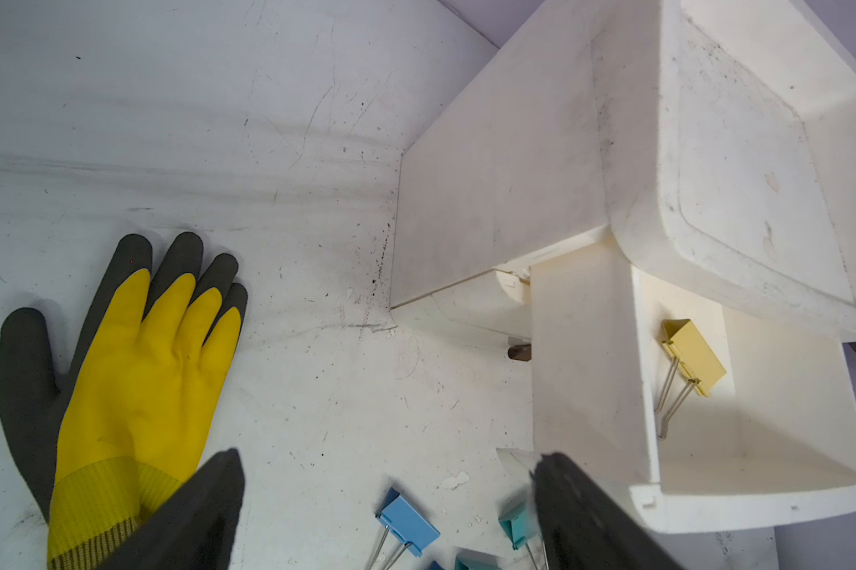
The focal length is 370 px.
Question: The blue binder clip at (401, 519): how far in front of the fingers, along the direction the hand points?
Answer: 12.5 cm.

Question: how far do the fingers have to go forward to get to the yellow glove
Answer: 11.1 cm.

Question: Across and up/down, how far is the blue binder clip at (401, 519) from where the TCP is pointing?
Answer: Right 0.5 cm; down 23.3 cm.

